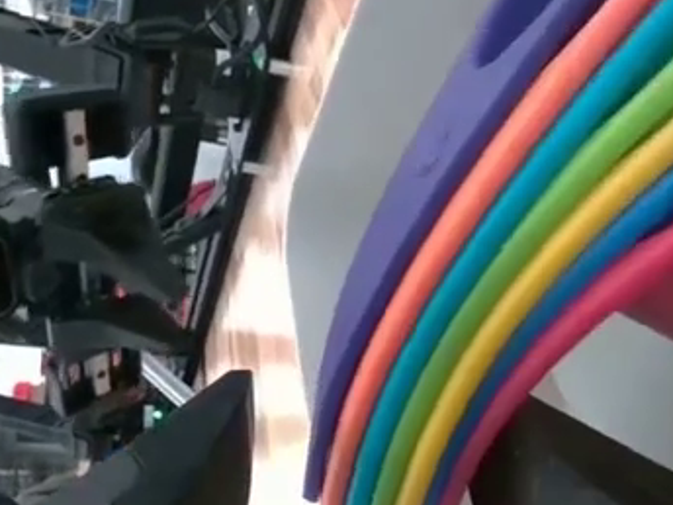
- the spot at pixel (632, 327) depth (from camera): 17.5 cm.
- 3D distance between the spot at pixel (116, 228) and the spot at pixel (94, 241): 1.5 cm.
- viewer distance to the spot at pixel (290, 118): 57.1 cm.
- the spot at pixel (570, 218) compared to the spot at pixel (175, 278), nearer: The spot at pixel (570, 218).
